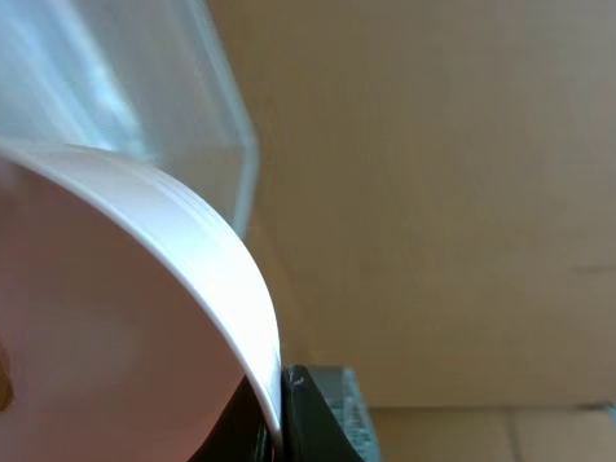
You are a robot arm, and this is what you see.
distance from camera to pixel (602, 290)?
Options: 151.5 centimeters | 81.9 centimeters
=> 81.9 centimeters
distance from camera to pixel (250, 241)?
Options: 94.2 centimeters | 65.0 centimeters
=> 65.0 centimeters
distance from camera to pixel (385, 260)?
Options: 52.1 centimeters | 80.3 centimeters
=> 80.3 centimeters
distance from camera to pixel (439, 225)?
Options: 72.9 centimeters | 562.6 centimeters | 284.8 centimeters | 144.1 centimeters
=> 72.9 centimeters
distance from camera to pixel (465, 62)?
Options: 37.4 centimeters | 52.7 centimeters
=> 52.7 centimeters
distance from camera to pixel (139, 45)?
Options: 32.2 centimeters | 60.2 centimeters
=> 32.2 centimeters
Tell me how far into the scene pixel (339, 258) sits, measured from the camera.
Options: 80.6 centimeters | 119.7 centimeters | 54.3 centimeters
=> 80.6 centimeters
